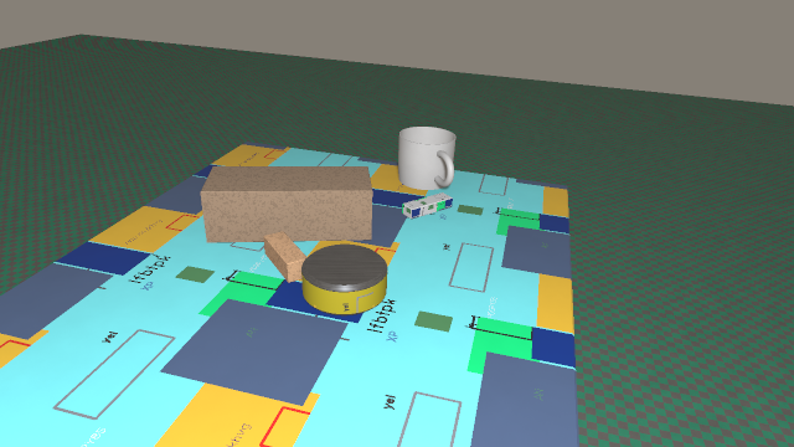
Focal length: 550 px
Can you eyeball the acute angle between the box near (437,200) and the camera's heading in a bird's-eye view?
52 degrees

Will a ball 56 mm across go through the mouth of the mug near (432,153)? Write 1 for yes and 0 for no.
1

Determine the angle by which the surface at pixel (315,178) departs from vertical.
90 degrees

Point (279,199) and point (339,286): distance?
160 mm

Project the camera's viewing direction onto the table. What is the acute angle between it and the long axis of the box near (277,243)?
34 degrees

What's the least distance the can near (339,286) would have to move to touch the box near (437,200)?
142 mm

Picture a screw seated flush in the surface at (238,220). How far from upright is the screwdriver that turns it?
90 degrees

